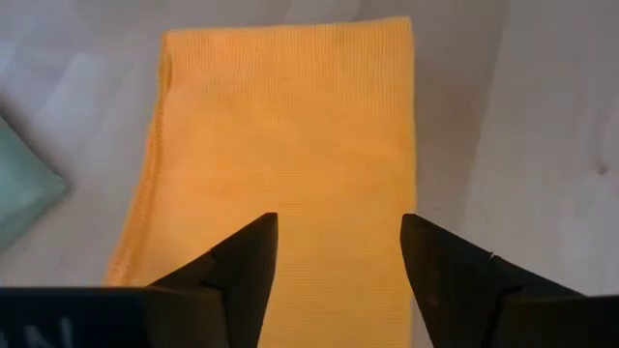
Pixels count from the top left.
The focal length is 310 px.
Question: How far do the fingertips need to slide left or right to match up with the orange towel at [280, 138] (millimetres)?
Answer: Left by 28 mm

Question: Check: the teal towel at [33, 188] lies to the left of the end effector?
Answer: Yes

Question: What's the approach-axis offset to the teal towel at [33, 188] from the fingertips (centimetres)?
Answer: 7 cm

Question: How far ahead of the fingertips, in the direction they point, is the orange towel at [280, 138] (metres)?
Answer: 0.08 m

